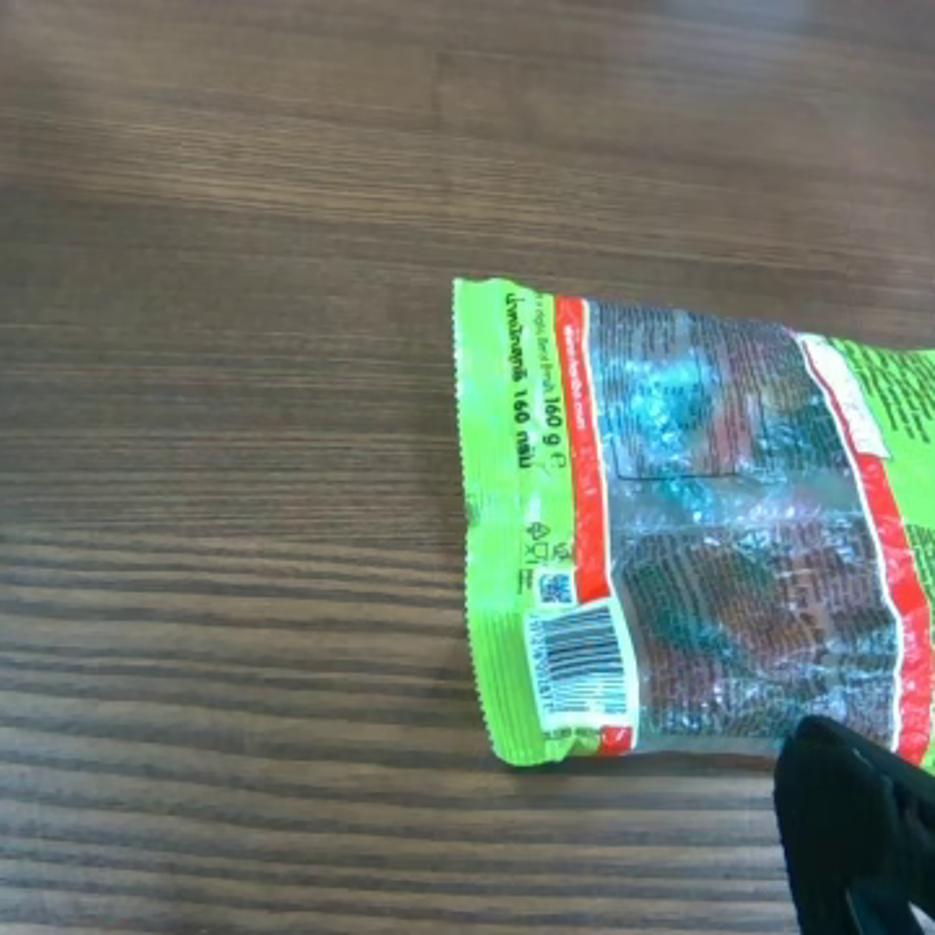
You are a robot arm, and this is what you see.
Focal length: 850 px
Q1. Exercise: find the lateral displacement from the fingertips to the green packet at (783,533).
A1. right: 10.9 cm

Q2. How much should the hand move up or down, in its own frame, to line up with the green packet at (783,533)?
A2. down: 3.5 cm

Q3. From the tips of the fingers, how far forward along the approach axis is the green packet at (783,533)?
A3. 11.2 cm

